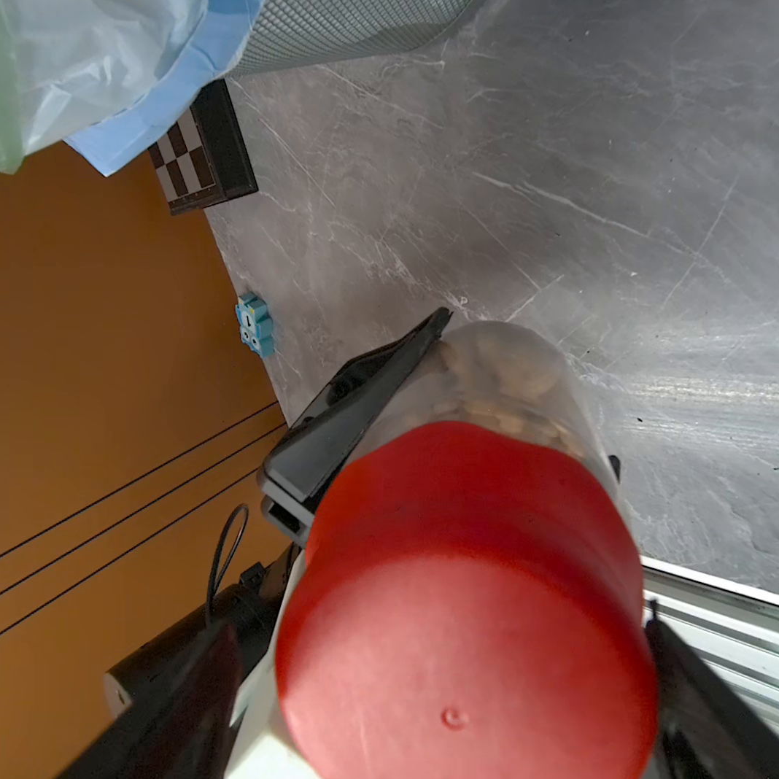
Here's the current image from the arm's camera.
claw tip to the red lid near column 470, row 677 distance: 2.3 centimetres
